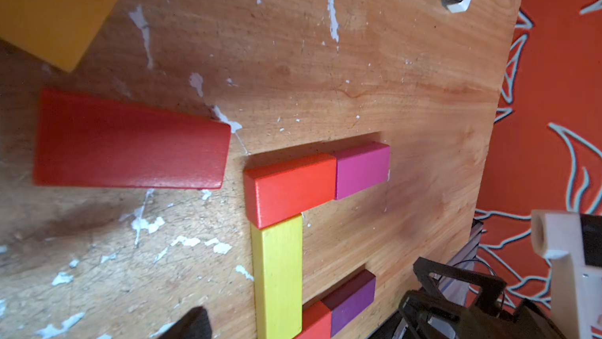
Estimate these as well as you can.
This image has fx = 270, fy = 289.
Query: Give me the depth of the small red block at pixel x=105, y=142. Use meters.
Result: About 0.092 m
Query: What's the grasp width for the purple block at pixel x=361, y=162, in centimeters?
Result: About 3.1 cm
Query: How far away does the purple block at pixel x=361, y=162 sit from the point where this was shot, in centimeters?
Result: About 19.4 cm
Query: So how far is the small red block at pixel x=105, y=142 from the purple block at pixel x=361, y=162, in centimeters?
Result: About 14.3 cm
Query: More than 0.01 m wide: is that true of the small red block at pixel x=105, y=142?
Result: Yes
